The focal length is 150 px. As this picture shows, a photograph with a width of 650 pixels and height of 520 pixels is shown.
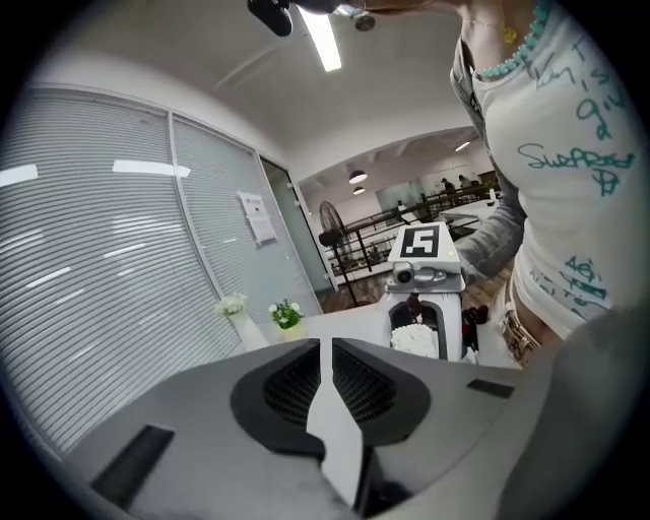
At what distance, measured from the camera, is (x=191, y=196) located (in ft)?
2.502

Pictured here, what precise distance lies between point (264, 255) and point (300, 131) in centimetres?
263.0

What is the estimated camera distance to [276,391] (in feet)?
0.205

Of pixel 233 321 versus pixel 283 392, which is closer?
pixel 283 392

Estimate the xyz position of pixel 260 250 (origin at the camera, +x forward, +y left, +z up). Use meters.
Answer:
(1.308, 0.592, 0.085)

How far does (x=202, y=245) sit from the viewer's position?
790 millimetres

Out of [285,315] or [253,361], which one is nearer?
[253,361]

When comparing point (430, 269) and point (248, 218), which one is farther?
point (248, 218)

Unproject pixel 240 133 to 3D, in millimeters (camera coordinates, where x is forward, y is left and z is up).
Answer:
(1367, 1026, 1507)

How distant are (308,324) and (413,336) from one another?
70.7 cm

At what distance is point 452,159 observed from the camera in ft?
9.621

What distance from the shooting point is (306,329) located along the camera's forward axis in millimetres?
700

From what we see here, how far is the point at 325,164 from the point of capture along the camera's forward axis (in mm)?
2517

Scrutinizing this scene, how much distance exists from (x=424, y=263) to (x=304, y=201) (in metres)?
2.803

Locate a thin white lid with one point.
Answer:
(341, 448)

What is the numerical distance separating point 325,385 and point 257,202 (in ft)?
5.182

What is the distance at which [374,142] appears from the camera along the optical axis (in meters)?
2.234

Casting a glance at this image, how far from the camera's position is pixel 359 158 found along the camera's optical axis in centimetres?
253.9
